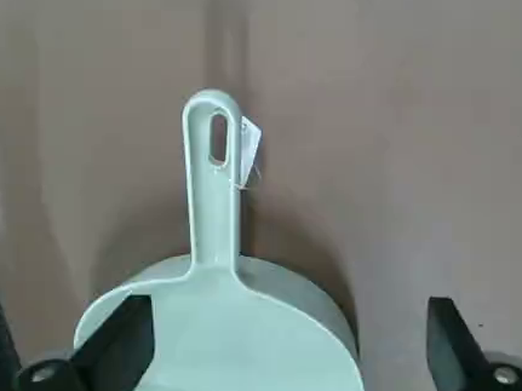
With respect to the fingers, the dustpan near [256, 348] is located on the left.
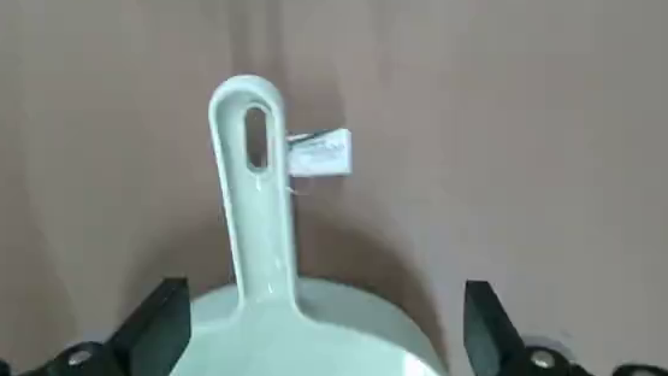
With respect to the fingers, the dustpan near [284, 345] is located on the left.
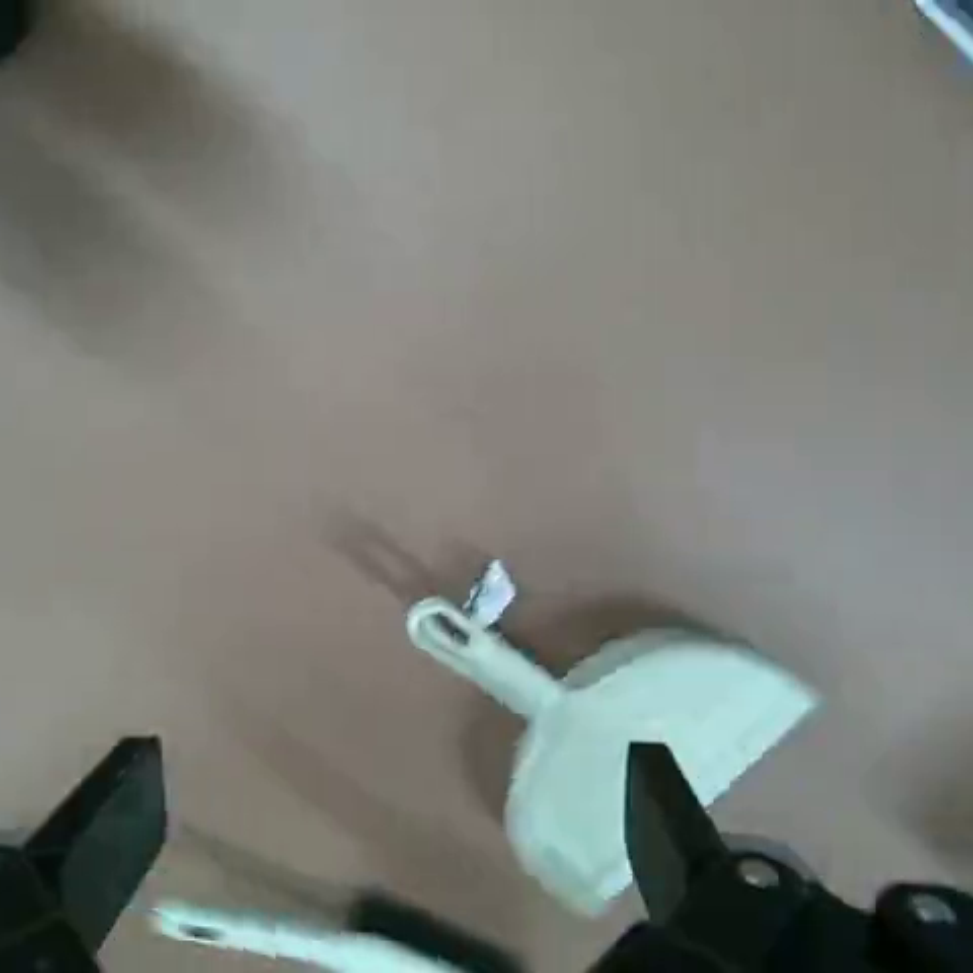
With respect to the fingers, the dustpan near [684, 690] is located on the right.
